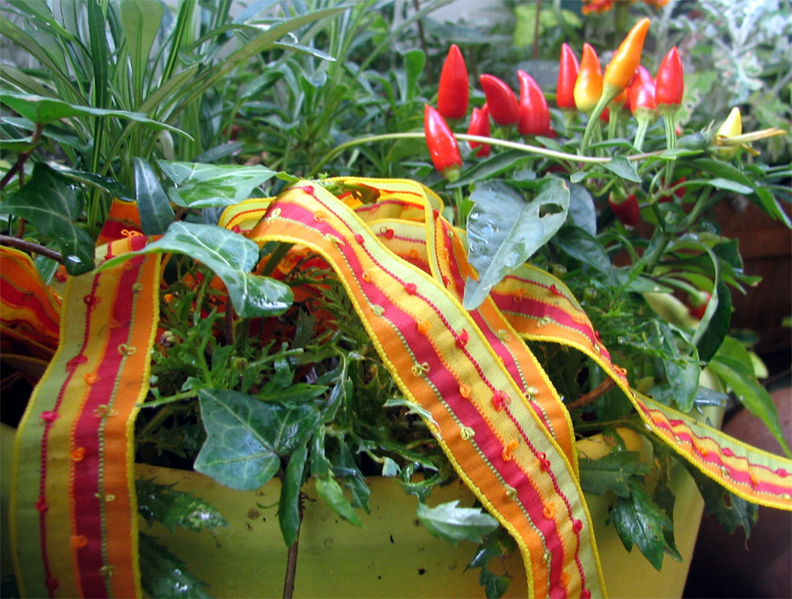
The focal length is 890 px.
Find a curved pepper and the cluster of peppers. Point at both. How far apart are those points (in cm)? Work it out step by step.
Curved pepper: pixel (626, 60), depth: about 29.9 cm
Cluster of peppers: pixel (569, 99), depth: about 33.3 cm
Difference across the image: about 1.4 cm
Depth difference = 33.3 - 29.9 = 3.4 cm
Straight-line distance = sqrt(difference across the image^2 + depth difference^2) = sqrt(1.4^2 + 3.4^2) = 3.7 cm
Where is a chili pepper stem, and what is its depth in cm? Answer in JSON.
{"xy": [670, 138], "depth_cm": 30.4}
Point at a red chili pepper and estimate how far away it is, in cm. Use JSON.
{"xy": [453, 85], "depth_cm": 33.7}
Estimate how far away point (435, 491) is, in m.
0.232
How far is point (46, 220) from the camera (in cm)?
22.6
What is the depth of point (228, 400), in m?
0.218
